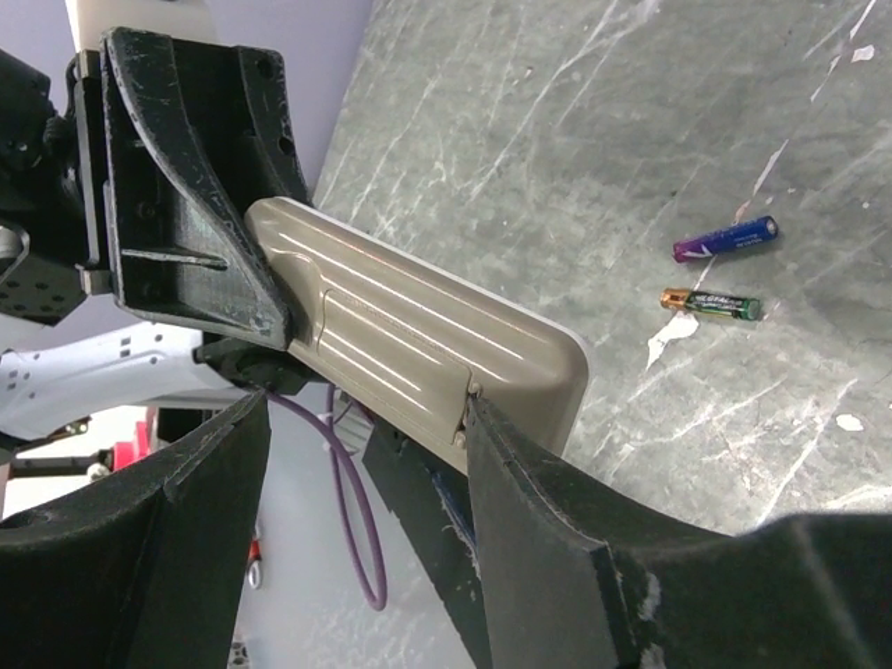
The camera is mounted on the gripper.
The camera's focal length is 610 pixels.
Prompt: In the left-right direction, how far is the battery at <756, 230> from the fingers?
(A) 16.0 centimetres left
(B) 16.0 centimetres right
Response: B

